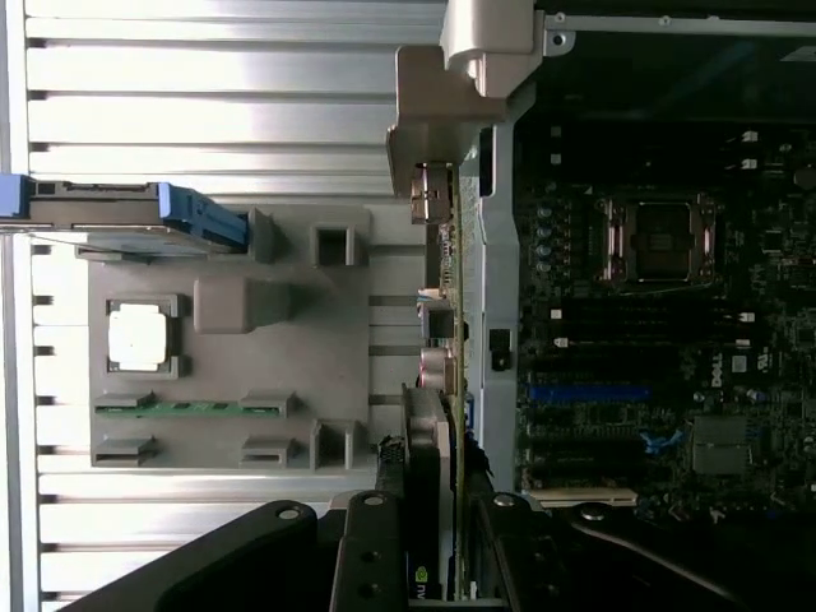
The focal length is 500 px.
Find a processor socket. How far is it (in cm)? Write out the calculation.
Position in the image: (658, 241)
Endpoints: (604, 239), (714, 239)
Apparent size = 714 − 604 = 110 px
True size ≈ 8.7 cm
Distance from the camera = focal length × true size / apparent size = 500 × 8.7 / 110 = 39.5 cm
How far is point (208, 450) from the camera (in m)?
0.395
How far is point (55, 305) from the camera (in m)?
0.395
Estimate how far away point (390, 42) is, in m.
0.393
